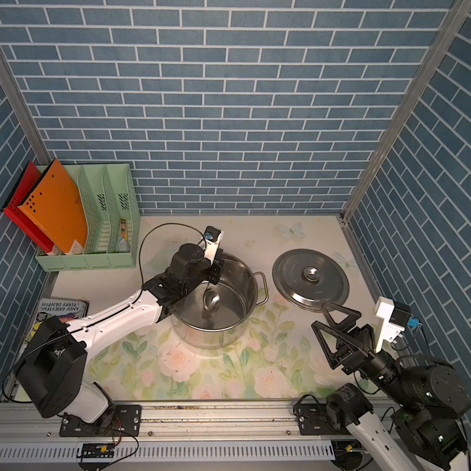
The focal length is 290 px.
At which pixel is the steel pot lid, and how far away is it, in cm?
(310, 280), 100.8 cm
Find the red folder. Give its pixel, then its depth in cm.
(11, 209), 84.0 cm
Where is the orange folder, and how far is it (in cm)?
(56, 204), 102.6 cm
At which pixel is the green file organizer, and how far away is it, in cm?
(110, 198), 111.4 cm
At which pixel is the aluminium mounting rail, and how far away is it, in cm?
(258, 437), 73.3 cm
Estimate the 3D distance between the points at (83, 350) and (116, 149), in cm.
77.3
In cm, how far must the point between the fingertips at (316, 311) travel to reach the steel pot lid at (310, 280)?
48.3
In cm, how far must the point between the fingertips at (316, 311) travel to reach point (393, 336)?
12.7
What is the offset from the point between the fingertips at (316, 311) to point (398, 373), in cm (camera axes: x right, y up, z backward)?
11.7, -9.1, 5.8
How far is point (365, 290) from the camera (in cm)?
101.8
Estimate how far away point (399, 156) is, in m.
0.96
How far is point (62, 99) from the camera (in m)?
0.89
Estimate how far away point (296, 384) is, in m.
0.81
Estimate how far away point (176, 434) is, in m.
0.73
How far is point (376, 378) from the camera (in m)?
0.50
